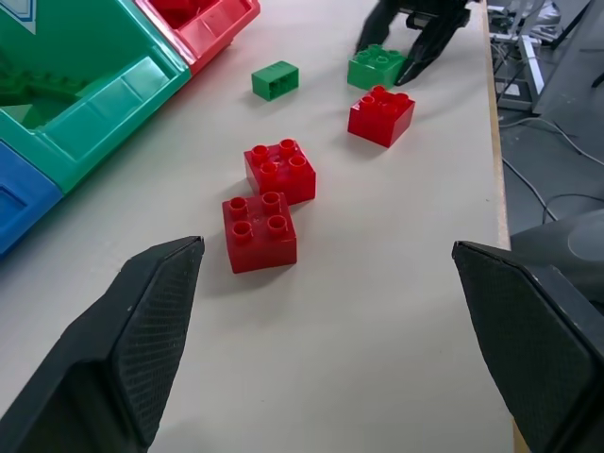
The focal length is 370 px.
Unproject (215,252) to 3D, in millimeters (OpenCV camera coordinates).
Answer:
(-43, 12, 185)

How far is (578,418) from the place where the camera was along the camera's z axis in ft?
0.197

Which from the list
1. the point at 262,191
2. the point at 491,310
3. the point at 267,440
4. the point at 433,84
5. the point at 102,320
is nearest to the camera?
the point at 102,320

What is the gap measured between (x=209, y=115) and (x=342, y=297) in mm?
171

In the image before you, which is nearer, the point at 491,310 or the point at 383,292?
the point at 491,310

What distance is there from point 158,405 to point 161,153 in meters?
0.196

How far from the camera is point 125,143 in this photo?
244 millimetres

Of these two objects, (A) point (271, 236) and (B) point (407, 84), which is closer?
(A) point (271, 236)

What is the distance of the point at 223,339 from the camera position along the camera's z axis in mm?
154

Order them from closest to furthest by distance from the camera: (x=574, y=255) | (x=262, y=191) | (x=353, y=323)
1. (x=353, y=323)
2. (x=262, y=191)
3. (x=574, y=255)

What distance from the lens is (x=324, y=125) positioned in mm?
254

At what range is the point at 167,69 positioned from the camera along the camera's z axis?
23.6 cm

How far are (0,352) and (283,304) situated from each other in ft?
0.390

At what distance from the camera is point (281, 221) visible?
172 mm

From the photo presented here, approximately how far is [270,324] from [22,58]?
10.68 inches

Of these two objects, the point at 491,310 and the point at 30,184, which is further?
the point at 30,184

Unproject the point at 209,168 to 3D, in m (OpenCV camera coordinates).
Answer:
(-0.056, -0.036, 0.227)

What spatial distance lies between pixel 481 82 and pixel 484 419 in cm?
25.0

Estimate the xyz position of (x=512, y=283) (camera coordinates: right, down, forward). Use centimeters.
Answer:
(4.3, 1.1, 7.6)

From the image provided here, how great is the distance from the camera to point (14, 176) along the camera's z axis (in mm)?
160

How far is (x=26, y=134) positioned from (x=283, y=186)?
0.396 feet

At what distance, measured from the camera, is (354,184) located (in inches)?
8.45

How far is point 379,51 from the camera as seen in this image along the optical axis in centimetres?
28.8
